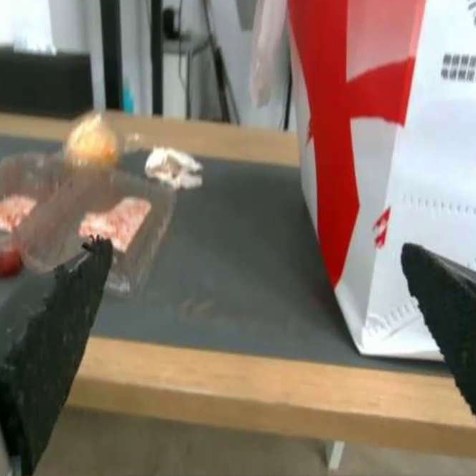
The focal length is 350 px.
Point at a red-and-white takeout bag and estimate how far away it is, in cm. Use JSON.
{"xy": [431, 159], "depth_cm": 22.9}
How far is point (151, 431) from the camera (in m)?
1.156
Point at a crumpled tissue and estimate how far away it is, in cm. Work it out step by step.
Location: (172, 167)
Edge pixels: (148, 156), (201, 180)
Size in pixels = sqrt((201 - 148)^2 + (180 - 156)^2) = 58 px
True size ≈ 8.6 cm
Distance = focal length * true size / size in pixels = 350 * 8.6 / 58 = 51.9 cm
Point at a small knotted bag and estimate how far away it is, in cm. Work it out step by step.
Location: (92, 142)
Edge pixels: (66, 140), (118, 140)
Size in pixels = 118 - 66 = 52 px
True size ≈ 7.4 cm
Distance = focal length * true size / size in pixels = 350 * 7.4 / 52 = 49.8 cm
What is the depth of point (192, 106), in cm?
206.4
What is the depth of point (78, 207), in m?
0.401
